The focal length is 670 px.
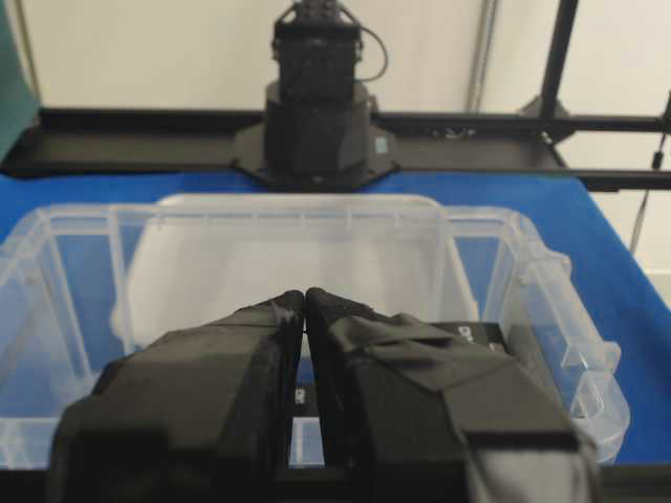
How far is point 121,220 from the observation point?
1.340 ft

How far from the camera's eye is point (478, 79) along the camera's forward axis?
1366mm

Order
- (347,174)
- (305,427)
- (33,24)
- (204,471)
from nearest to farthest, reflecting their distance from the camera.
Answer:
1. (204,471)
2. (305,427)
3. (347,174)
4. (33,24)

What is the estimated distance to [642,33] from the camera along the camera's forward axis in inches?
53.11

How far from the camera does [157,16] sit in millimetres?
1278

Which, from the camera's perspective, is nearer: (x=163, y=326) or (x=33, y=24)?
(x=163, y=326)

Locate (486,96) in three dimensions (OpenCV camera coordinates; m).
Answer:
(0.341, -0.314, 1.389)

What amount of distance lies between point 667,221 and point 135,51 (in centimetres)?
120.7

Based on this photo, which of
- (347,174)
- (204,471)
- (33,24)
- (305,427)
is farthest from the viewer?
(33,24)

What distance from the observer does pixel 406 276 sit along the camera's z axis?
442 mm

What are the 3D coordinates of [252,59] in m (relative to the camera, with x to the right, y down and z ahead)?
(-0.141, -0.375, 1.327)

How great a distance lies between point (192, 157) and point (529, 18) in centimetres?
83.0

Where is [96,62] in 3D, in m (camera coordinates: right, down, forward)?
(-0.448, -0.367, 1.319)

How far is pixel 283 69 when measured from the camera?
2.170 feet

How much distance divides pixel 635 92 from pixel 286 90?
103.6 cm

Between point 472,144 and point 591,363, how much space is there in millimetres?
593

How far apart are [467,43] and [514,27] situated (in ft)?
0.31

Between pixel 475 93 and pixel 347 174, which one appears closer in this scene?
pixel 347 174

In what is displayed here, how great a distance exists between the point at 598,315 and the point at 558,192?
0.23 meters

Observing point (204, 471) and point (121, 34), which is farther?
point (121, 34)

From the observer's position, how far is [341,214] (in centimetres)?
42.1

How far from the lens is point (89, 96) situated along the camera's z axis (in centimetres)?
136.5

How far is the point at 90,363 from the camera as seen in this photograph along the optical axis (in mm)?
454
